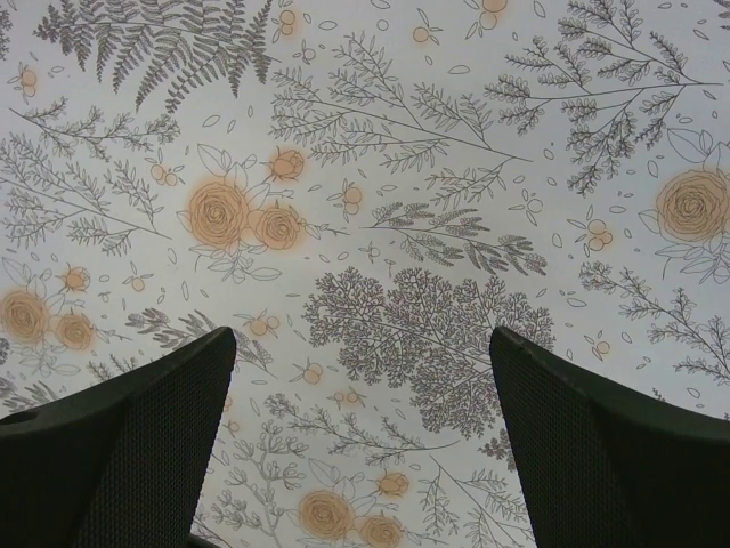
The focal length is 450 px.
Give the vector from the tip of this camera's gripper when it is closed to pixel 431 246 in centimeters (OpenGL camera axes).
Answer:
(4.1, 3.9, -12.1)

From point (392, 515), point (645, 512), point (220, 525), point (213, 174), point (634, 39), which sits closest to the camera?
point (645, 512)

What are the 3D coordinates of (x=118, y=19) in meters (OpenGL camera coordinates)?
(-0.153, 0.160, -0.274)

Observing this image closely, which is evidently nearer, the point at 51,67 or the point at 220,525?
the point at 51,67

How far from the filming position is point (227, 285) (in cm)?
29.5

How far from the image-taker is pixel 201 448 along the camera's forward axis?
0.118 meters

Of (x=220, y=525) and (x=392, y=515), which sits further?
(x=220, y=525)

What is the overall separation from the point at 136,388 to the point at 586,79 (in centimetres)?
26.1

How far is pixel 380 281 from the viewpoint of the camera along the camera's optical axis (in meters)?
0.279

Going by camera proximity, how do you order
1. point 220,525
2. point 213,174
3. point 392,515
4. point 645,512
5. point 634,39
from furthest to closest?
point 220,525
point 392,515
point 213,174
point 634,39
point 645,512

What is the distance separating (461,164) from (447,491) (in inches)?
8.33

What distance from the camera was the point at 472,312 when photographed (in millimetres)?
274

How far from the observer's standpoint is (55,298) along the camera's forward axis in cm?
31.5

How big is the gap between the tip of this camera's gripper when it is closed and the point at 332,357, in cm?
14.9

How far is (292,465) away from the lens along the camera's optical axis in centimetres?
31.2

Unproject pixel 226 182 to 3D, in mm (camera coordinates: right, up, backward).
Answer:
(-88, 61, -282)

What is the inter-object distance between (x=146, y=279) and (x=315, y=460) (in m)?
0.169

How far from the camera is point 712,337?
25.6 centimetres

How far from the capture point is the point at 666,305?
25.7 centimetres

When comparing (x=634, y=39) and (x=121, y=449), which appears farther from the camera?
(x=634, y=39)

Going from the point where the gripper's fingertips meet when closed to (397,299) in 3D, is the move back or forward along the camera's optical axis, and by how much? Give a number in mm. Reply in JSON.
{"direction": "forward", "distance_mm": 130}

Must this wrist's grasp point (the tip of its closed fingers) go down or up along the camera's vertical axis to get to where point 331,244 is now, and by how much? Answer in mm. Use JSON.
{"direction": "up", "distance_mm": 40}

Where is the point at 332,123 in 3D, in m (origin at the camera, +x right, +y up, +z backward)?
(-0.020, 0.092, -0.267)

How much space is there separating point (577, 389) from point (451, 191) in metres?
0.188

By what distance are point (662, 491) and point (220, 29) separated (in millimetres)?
300

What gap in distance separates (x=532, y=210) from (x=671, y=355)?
0.119 metres

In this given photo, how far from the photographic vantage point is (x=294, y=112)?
0.268 metres
